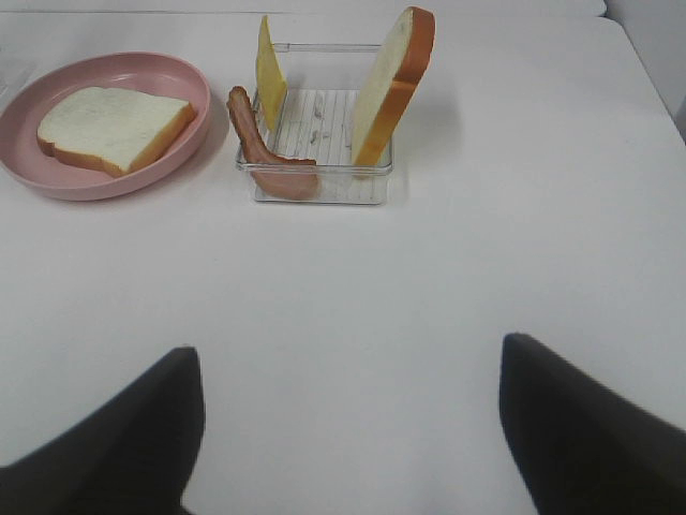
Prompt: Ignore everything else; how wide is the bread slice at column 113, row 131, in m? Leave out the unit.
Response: 0.129

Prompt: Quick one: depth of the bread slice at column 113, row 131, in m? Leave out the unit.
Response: 0.512

